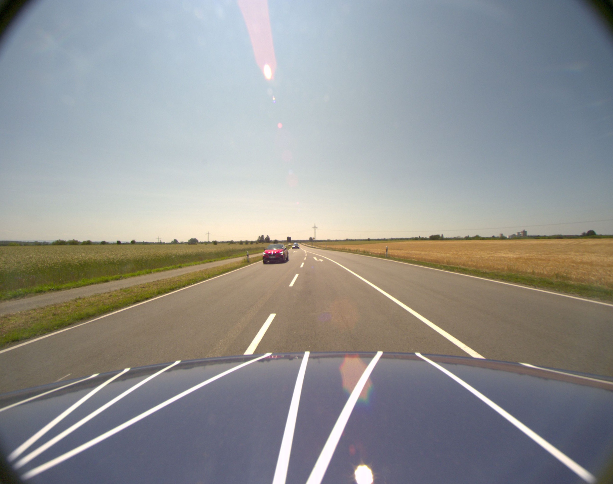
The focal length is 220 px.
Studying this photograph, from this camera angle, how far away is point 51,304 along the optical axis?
23.7 feet

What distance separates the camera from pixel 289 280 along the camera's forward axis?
9601 millimetres

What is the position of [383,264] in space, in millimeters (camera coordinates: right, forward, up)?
(4973, 14203, -1340)

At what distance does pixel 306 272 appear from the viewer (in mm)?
11903

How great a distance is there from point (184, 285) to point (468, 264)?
70.8 feet

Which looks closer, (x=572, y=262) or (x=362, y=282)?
(x=362, y=282)

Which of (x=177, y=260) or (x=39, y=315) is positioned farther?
(x=177, y=260)

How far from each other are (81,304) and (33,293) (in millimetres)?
3792

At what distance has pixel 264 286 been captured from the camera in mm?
8695

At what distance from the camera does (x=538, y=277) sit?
13.4 m

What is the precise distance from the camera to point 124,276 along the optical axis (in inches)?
477

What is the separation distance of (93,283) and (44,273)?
1.84 metres

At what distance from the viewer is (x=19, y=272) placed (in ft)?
29.6

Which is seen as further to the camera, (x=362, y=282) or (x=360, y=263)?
(x=360, y=263)

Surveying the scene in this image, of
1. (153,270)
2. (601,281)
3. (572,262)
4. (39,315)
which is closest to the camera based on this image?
(39,315)

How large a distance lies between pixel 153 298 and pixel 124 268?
29.4 feet

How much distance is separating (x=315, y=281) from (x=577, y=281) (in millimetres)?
14247

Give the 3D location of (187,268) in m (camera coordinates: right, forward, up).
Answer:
(-9.67, 17.33, -1.93)

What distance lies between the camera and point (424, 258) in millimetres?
24807

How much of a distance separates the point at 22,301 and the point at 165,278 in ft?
16.4

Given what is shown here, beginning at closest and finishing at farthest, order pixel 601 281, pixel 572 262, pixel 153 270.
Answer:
pixel 601 281
pixel 153 270
pixel 572 262

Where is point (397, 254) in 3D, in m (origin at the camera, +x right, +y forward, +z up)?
(12.64, 30.28, -1.40)

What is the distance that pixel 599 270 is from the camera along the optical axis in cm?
1290
